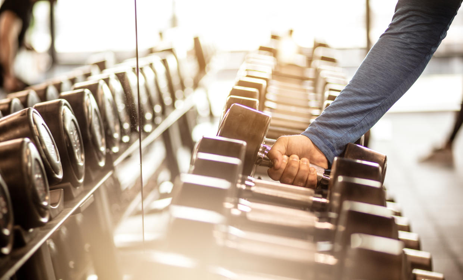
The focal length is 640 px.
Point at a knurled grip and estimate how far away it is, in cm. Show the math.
Location: (269, 163)
Edges: (257, 154), (328, 177)
Span in the image = sqrt((328 - 257)^2 + (177 - 154)^2) = 75 px
True span: about 12.5 cm
Distance = focal length * true span / span in the image = 640 * 12.5 / 75 = 106.7 cm
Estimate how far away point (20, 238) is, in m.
0.980
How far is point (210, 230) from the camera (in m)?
0.776
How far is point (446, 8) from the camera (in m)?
1.027
